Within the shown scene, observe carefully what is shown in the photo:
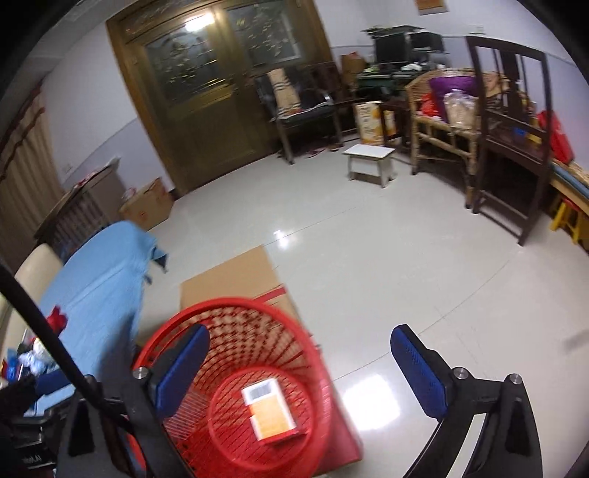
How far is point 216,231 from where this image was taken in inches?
60.26

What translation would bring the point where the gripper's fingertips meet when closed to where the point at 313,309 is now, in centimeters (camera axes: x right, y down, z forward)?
(6.2, 16.4, 75.8)

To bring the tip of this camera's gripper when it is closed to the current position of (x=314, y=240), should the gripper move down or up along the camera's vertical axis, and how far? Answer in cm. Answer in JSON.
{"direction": "up", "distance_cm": 13.4}

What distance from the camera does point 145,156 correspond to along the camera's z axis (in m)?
1.899

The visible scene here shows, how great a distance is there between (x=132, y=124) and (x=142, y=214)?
1041 mm

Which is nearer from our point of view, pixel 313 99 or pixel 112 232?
pixel 112 232

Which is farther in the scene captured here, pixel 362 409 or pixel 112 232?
pixel 362 409

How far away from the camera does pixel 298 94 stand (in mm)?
1937

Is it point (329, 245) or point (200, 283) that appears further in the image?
point (329, 245)

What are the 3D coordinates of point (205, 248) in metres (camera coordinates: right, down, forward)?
(-0.612, -0.070, 1.415)

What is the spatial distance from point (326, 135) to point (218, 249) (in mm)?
1862

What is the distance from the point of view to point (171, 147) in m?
2.000

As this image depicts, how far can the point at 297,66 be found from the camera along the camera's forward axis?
177.7cm

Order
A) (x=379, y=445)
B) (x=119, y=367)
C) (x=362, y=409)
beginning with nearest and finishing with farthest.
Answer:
(x=119, y=367) → (x=379, y=445) → (x=362, y=409)

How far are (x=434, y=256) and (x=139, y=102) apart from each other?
2.870 meters

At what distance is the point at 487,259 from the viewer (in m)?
0.762

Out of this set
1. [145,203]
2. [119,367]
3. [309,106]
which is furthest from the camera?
[309,106]

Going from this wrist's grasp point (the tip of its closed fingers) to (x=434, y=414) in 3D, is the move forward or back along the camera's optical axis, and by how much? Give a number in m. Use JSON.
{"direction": "back", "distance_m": 0.073}

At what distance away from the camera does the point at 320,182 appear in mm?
1604

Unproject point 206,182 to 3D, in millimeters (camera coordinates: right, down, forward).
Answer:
(-1082, -903, 2413)

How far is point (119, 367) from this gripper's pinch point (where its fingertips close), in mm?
266

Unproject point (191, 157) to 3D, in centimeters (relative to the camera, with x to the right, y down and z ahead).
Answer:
(-120.3, -114.8, 216.4)

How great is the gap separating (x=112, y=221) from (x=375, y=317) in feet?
7.598

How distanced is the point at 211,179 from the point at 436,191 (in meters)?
2.308

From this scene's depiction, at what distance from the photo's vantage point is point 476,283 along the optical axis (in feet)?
2.354

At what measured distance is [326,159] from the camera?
1.890 meters

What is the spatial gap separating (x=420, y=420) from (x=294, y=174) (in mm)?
1848
